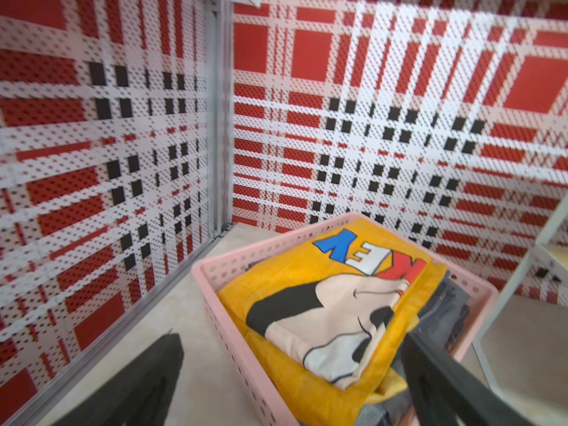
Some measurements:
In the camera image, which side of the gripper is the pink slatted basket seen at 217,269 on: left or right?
left

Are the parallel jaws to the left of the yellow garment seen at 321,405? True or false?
True.

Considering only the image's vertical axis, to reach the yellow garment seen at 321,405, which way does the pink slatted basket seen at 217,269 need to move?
down

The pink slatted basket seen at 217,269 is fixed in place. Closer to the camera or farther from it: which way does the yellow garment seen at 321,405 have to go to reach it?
farther

